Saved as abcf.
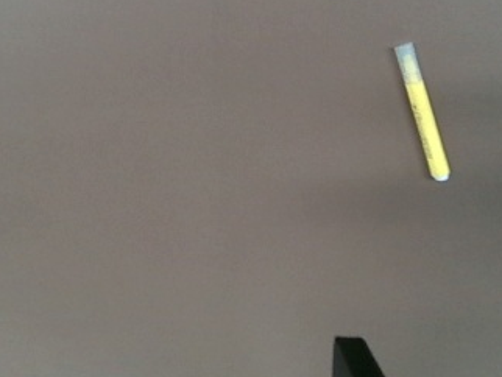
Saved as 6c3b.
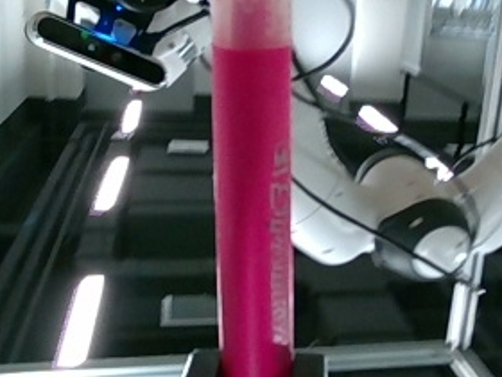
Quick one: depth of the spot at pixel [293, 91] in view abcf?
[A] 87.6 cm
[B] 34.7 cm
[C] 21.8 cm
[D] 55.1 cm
[D]

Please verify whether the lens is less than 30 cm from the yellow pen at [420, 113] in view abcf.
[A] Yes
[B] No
[B]

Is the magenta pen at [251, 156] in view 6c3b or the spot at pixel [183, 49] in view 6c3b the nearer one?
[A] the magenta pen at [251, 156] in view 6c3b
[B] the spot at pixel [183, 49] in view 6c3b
[A]

